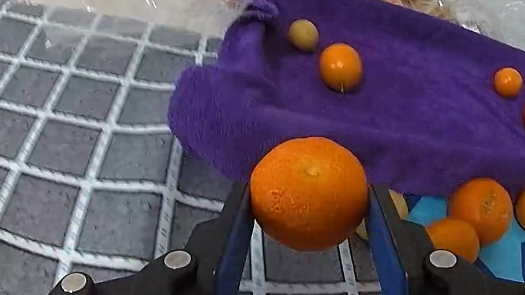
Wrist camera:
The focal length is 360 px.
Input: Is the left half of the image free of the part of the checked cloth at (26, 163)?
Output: No
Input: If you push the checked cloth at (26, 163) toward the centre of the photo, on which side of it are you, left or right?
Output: Left
